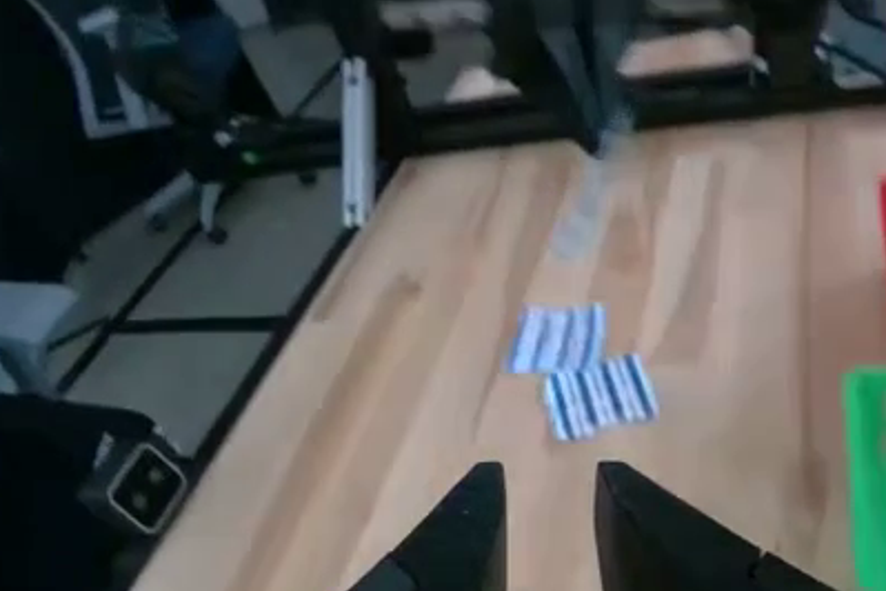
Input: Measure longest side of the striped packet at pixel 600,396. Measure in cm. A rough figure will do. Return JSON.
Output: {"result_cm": 6}
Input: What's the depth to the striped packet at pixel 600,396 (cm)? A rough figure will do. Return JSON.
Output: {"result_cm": 44}
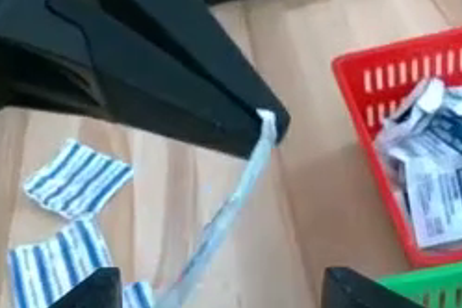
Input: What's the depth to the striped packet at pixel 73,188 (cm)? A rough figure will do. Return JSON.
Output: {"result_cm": 42}
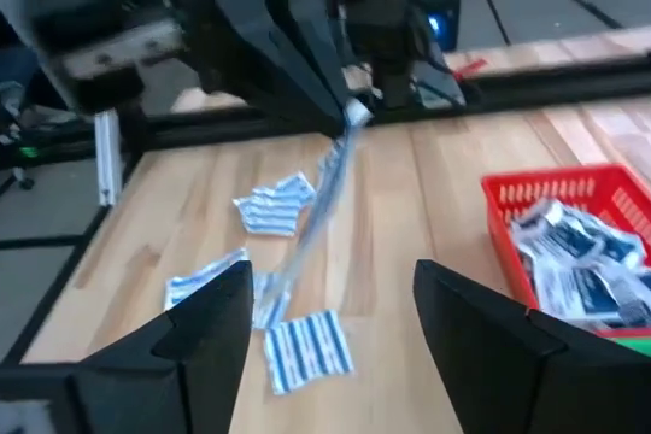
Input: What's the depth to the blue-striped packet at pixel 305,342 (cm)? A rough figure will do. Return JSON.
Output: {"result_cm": 31}
